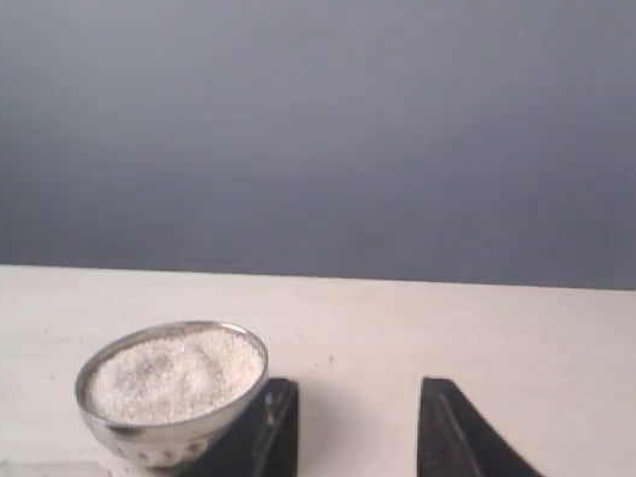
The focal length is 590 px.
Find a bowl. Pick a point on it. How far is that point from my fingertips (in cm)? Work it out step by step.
Where the fingertips would meet: pixel (361, 418), depth ≈ 12.0 cm
Bowl: pixel (167, 445), depth ≈ 39.7 cm
Ahead = object depth - fingertip depth = 39.7 - 12.0 = 27.7 cm
Right of the fingertips ≈ -13.1 cm
Down from the fingertips ≈ 9.1 cm
Total distance = √(ahead² + right² + down²) = √(27.7² + (-13.1)² + 9.1²) = 32.0 cm
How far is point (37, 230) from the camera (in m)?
1.09
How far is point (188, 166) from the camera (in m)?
1.00
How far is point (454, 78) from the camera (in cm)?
90.2
